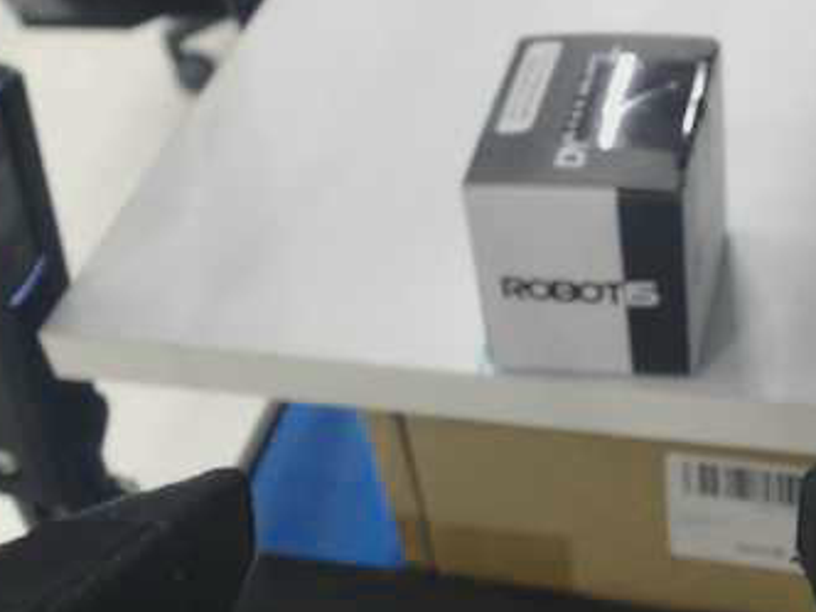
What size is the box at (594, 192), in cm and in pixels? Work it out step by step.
Physical size ≈ 7.9 cm
Edge pixels: (594, 35), (594, 372)
Size in pixels = 372 − 35 = 337 px
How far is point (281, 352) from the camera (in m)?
0.40
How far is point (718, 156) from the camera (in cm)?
38.2
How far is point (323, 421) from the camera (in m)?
0.62
